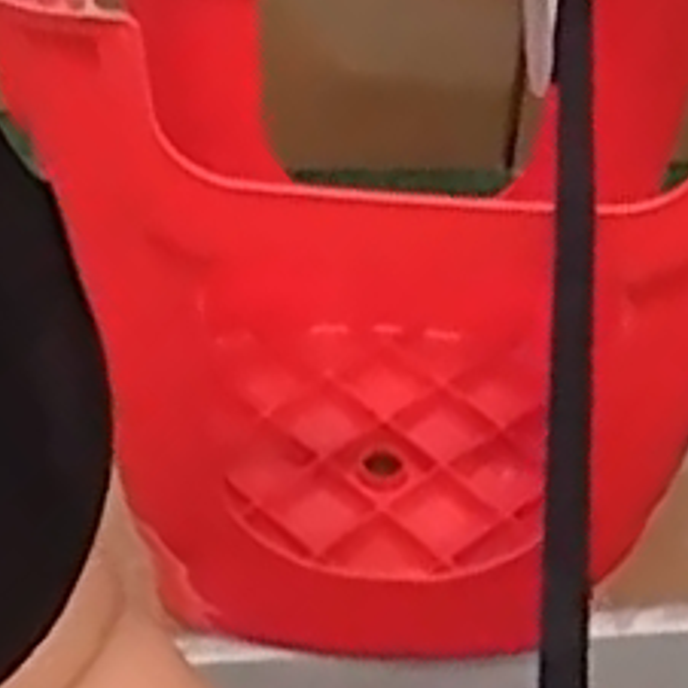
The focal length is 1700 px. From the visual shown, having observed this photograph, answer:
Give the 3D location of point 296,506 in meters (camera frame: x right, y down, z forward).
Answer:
(-0.028, 0.097, 1.016)

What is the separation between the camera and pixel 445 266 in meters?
1.107

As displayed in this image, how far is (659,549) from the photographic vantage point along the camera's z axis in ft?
3.344

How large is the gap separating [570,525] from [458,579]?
1.369ft

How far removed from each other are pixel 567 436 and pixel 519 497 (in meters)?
0.463

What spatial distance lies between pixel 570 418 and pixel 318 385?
528 millimetres

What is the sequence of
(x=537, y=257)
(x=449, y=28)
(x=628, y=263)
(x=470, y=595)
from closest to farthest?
(x=628, y=263), (x=470, y=595), (x=537, y=257), (x=449, y=28)

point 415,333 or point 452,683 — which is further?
point 415,333

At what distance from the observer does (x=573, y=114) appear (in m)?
0.693

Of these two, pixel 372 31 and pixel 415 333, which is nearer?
pixel 415 333

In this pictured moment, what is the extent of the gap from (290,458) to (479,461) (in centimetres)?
11.8

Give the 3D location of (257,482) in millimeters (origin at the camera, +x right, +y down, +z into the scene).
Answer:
(-52, 83, 1022)

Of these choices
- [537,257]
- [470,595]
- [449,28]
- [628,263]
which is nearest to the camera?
[628,263]

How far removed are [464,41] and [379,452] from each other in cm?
74.1

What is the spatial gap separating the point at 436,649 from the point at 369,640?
3.8 cm

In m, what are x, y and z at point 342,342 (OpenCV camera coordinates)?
(-0.001, -0.001, 1.143)

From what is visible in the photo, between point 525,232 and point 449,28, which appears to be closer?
point 525,232

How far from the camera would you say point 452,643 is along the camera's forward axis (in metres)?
0.957

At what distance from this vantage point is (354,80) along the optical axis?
177.2 cm

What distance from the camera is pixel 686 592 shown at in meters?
0.999

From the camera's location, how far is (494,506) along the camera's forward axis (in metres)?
1.019

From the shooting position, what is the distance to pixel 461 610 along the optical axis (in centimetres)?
95.9

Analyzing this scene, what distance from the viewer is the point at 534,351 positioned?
106.8 cm
